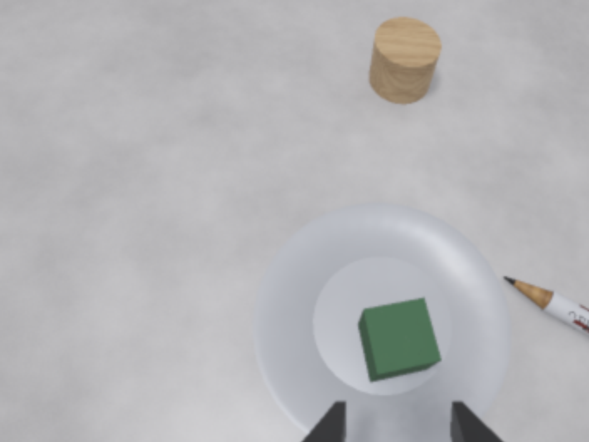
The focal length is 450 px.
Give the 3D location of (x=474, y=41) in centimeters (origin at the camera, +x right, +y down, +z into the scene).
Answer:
(15.3, -15.3, 36.5)

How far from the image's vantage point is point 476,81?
345mm

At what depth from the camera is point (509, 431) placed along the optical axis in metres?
0.23

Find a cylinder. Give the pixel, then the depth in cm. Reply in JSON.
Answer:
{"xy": [404, 59], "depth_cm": 30.5}

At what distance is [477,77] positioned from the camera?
347 millimetres

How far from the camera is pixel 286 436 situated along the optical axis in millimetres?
238

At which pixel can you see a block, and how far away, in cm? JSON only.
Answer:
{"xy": [397, 339], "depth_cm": 22.0}

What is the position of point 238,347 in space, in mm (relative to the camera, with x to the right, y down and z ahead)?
(-30, 72, 260)

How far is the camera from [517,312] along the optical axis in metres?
0.26

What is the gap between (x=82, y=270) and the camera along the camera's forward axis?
286mm

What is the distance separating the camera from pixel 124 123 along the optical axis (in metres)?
0.33

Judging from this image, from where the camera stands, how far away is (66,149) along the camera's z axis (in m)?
0.32
